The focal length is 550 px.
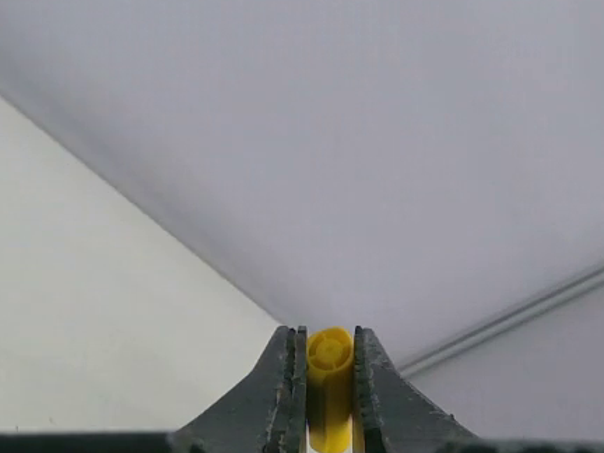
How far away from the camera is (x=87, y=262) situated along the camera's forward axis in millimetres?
501

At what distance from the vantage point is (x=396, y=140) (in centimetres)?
64.6

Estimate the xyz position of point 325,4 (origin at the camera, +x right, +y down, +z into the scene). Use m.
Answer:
(0.023, -0.207, 0.534)

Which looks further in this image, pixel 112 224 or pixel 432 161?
pixel 432 161

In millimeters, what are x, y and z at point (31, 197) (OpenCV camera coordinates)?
(-231, -24, 484)

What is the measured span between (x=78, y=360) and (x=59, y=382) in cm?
3.0

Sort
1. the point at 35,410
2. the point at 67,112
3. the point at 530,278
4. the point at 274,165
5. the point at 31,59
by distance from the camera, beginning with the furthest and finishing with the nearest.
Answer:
the point at 530,278, the point at 274,165, the point at 67,112, the point at 31,59, the point at 35,410

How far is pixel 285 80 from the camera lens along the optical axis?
1.892 ft

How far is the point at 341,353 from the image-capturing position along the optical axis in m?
0.12

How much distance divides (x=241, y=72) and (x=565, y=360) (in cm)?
66.1

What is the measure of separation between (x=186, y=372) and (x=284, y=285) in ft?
0.85

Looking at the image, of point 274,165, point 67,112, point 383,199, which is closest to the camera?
point 67,112

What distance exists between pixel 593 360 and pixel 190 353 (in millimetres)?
627

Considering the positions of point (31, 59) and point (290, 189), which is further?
point (290, 189)

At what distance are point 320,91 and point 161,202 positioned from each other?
220mm

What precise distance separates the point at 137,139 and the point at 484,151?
1.335 feet

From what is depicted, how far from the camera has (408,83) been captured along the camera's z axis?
60.0 cm

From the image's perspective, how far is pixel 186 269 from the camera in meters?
0.65

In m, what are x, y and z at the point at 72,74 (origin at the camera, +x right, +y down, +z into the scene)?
(-0.214, -0.140, 0.535)

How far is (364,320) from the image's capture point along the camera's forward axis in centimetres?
85.7

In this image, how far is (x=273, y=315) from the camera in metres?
0.80

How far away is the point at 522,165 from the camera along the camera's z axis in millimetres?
703
